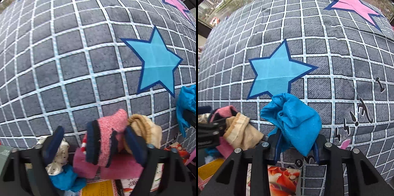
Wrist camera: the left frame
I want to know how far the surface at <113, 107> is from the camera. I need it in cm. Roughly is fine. Close to 16 centimeters.
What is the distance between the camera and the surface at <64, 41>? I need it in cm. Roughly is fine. The surface at <64, 41> sits about 13 centimeters away.
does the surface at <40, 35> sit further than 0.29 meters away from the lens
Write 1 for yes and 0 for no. 0
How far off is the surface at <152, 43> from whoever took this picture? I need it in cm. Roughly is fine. The depth is 13 centimeters.
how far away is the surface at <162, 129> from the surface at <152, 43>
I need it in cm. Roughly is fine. About 18 centimeters apart.
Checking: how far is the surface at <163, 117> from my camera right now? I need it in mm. Approximately 162 millimeters.
